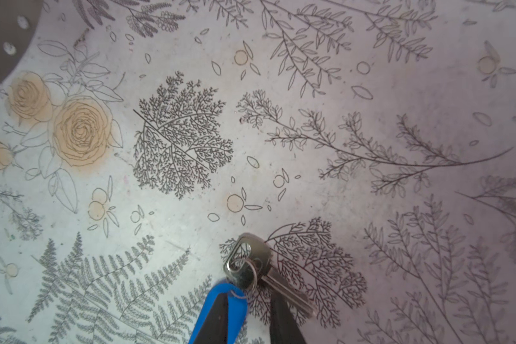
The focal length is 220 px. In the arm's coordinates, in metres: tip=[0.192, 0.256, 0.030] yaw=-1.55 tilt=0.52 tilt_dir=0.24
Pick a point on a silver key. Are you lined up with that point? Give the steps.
Silver key: pixel (241, 275)
Going straight down, the gripper lands at: (251, 287)
Offset right in the picture ~ -0.006 m
Offset up in the picture ~ 0.005 m
Picture right, in the arm's axes = (cos(yaw), sin(yaw)) = (cos(-1.55), sin(-1.55)) = (0.021, -1.000)
Picture up, in the arm's axes = (-sin(yaw), cos(yaw)) = (1.000, 0.021)
Move = offset right * picture right + offset up * picture up = -0.006 * (0.021, -1.000) + 0.005 * (1.000, 0.021) = (0.005, 0.006) m
Target = tip + move = (0.192, 0.256) + (0.005, 0.006) = (0.197, 0.262) m
Length of the move = sqrt(0.005**2 + 0.006**2) = 0.008 m
Lined up (within 0.02 m)? 0.008 < 0.02, so yes
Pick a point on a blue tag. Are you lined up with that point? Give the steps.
Blue tag: pixel (238, 307)
Going straight down, the gripper lands at: (251, 287)
Offset right in the picture ~ -0.006 m
Offset up in the picture ~ -0.009 m
Picture right, in the arm's axes = (cos(yaw), sin(yaw)) = (cos(-1.55), sin(-1.55)) = (0.021, -1.000)
Picture up, in the arm's axes = (-sin(yaw), cos(yaw)) = (1.000, 0.021)
Move = offset right * picture right + offset up * picture up = -0.006 * (0.021, -1.000) + (-0.009) * (1.000, 0.021) = (-0.009, 0.006) m
Target = tip + move = (0.192, 0.256) + (-0.009, 0.006) = (0.183, 0.262) m
Length of the move = sqrt((-0.009)**2 + 0.006**2) = 0.011 m
Lined up (within 0.02 m)? 0.011 < 0.02, so yes
